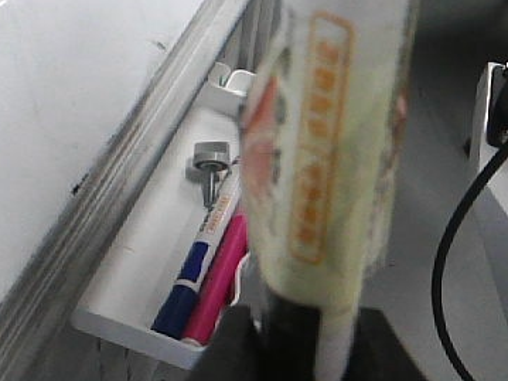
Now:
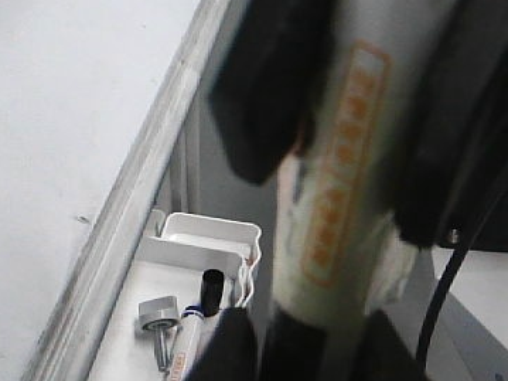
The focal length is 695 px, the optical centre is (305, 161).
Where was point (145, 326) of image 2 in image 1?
[197, 164]
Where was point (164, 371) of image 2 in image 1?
[209, 207]
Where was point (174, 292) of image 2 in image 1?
[229, 139]
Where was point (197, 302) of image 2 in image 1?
hidden
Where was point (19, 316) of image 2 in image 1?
[94, 116]
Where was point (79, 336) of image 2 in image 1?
[144, 146]
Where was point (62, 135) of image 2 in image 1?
out of view
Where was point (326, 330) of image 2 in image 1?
moved
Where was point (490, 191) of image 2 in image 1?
out of view
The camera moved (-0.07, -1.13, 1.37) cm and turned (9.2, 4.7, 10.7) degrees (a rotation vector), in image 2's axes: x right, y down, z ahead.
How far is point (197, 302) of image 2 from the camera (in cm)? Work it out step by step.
Match in image 1: hidden, so can't triangulate
Estimated depth: about 47.5 cm
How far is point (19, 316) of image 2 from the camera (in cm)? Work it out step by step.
Match in image 1: (94, 116)
Lens distortion: small
Corrected for the turn = (94, 116) rotated by (-9.2, -4.7, -10.7) degrees = (34, 275)
Shift in y = 275 - 316 = -41 px
Pixels from centre = 275 - 161 = 114 px
Depth = (focal length * move down - pixels from centre * move ahead) / shift = (695 * (-1.13) - 114 * 1.37) / (-41) = (-785.35 - 156.18) / (-41) = -941.53 / (-41) = 23.0 cm
